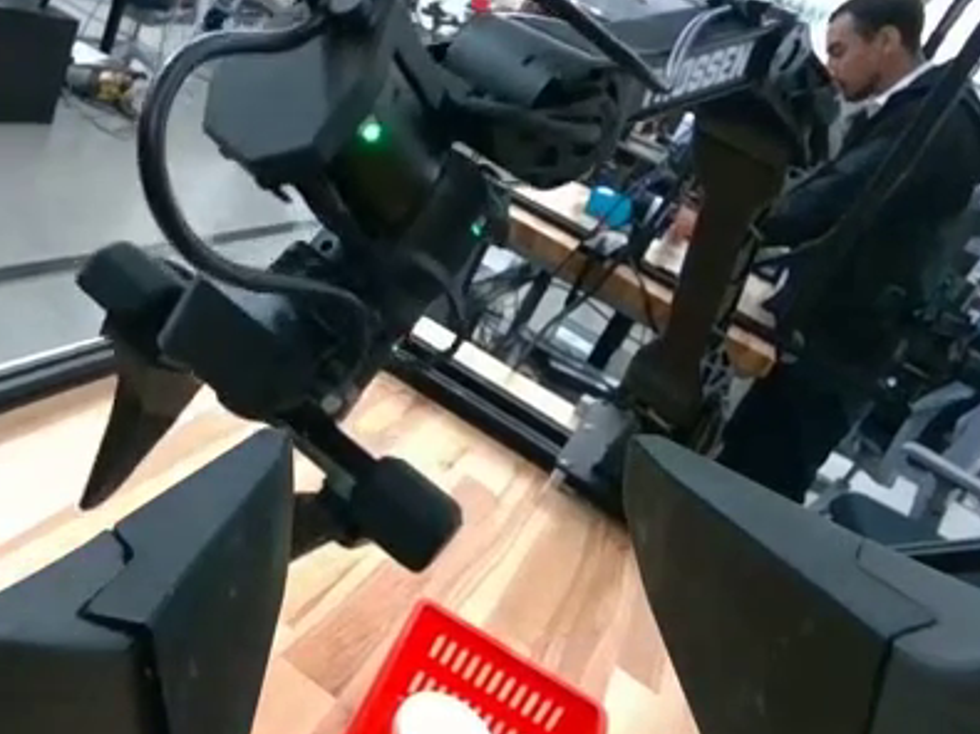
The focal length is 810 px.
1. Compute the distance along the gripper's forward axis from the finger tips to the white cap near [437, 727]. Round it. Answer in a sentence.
In the pointing direction, the distance still to close between the jaws and the white cap near [437, 727] is 0.17 m.
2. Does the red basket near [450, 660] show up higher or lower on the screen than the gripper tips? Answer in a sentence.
In the picture, the red basket near [450, 660] appears lower than the gripper tips.
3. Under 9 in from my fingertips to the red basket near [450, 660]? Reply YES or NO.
NO
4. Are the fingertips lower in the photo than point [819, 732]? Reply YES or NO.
NO.
